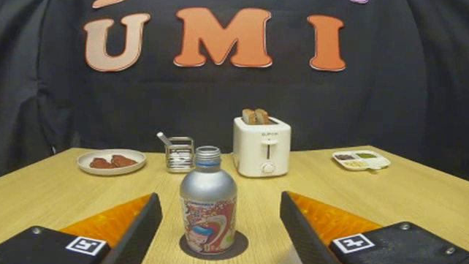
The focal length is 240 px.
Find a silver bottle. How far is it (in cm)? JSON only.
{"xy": [208, 202], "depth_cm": 25.2}
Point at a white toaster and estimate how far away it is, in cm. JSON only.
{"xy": [261, 147], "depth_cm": 52.7}
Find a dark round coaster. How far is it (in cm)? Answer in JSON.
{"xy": [241, 245], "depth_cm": 29.3}
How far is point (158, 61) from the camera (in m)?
0.836
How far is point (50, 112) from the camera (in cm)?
86.8
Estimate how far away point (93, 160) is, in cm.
66.2
